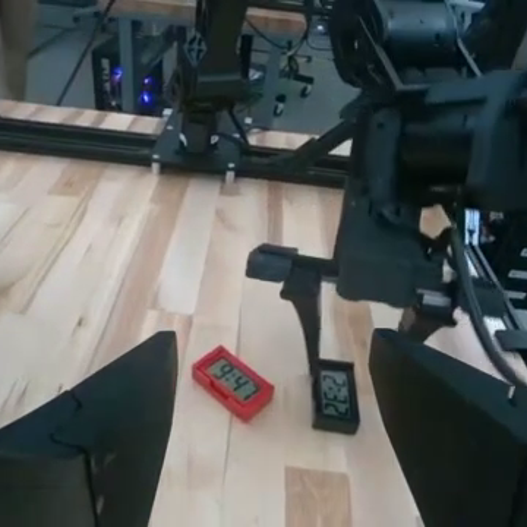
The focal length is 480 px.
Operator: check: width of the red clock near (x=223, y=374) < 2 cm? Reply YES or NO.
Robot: NO
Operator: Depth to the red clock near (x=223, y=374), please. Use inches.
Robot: Around 15.6 in.
